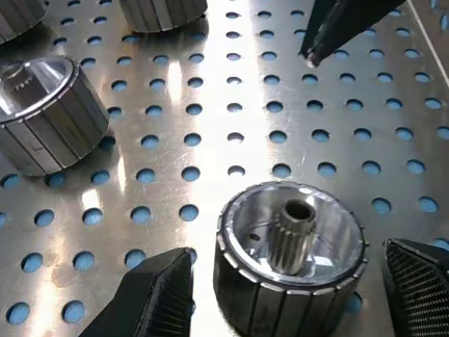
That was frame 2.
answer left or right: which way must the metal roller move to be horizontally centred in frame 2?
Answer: right
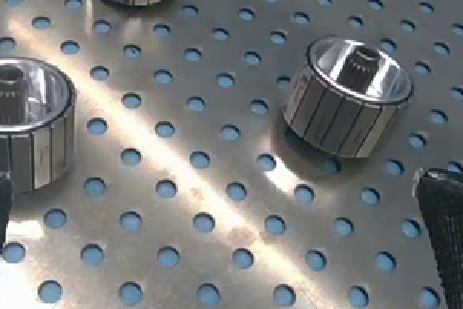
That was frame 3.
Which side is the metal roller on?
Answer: right
